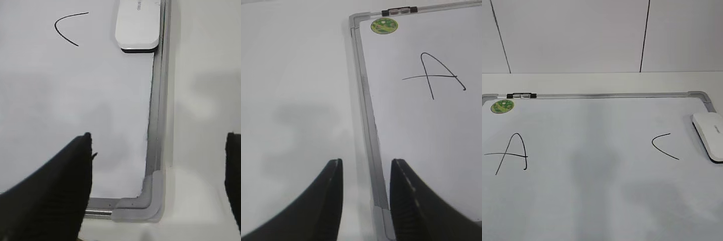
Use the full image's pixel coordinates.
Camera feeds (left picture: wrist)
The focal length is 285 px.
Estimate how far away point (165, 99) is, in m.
0.38
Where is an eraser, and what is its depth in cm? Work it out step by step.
Location: (137, 17)
Endpoints: (117, 15), (160, 17)
Size in pixels = √((160 − 117)² + (17 − 15)²) = 43 px
Real size ≈ 6.1 cm
Depth = focal length × real size ÷ size in pixels = 285 × 6.1 ÷ 43 = 40.4 cm
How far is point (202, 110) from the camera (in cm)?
36.5
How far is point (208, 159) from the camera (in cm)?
32.9
